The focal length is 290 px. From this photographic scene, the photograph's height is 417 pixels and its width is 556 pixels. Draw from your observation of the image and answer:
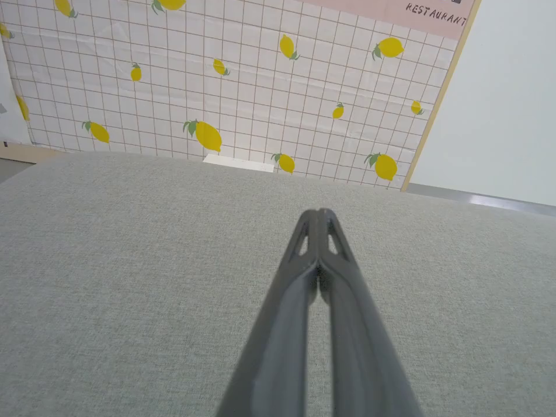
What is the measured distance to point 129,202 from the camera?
332 mm

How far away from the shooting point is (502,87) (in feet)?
3.060

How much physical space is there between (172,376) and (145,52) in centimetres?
87.7

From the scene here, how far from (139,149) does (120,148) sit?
6.7 cm

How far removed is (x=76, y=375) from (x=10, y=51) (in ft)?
3.473

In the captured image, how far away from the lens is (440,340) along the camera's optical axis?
0.221m

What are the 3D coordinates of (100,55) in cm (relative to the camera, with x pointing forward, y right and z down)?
(82.0, -49.7, -43.1)

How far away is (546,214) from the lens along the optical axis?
1201 millimetres

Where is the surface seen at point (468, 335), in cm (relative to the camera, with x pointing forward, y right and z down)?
(22.6, 16.0, 10.7)

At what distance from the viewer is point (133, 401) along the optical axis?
0.173m

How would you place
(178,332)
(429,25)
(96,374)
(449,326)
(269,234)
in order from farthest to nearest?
(429,25) → (269,234) → (449,326) → (178,332) → (96,374)

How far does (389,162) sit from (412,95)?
22.3 centimetres

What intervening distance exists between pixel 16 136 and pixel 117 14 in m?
0.560

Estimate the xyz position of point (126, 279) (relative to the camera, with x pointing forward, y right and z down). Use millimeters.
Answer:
(241, -121, 56)

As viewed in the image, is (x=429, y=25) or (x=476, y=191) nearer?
(x=429, y=25)

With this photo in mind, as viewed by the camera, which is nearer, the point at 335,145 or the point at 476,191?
the point at 335,145

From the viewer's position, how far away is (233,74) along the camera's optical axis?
822 millimetres

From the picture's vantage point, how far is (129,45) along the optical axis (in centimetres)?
80.1

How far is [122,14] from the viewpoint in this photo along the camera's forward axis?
75.7cm

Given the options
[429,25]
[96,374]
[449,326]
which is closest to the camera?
[96,374]

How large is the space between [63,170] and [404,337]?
437mm

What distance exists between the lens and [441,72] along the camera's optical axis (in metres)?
0.770

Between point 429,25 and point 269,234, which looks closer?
point 269,234
